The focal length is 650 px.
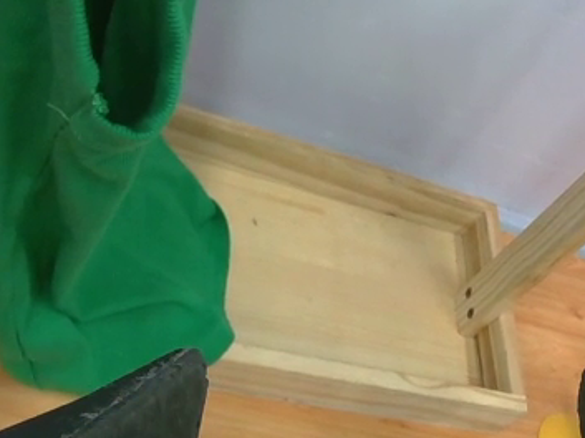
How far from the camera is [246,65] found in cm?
62.5

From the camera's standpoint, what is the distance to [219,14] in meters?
0.59

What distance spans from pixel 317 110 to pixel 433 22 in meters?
0.14

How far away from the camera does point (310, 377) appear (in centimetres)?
47.5

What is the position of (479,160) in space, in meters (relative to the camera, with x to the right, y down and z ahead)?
(0.201, -0.064, 0.684)

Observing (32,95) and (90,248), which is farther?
(90,248)

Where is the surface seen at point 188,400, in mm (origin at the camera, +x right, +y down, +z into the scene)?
(-22, 39, 140)

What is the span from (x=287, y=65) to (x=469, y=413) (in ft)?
1.16

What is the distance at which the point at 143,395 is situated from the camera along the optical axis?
0.12 m

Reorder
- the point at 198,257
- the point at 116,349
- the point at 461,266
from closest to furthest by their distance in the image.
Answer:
1. the point at 116,349
2. the point at 198,257
3. the point at 461,266

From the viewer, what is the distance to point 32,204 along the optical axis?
0.31 m

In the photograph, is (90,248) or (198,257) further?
(198,257)

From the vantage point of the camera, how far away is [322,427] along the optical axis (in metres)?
0.50

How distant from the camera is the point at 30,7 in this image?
0.23m

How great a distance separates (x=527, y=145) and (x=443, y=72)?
0.13 m

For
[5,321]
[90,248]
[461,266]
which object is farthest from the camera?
[461,266]

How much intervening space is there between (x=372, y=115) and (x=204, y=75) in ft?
0.53

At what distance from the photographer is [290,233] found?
0.61 m

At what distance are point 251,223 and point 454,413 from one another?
0.808 ft

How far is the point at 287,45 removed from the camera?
603 mm

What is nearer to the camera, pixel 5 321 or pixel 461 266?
pixel 5 321

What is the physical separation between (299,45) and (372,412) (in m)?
0.33

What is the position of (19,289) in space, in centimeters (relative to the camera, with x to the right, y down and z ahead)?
(-13.9, 3.7, 35.2)
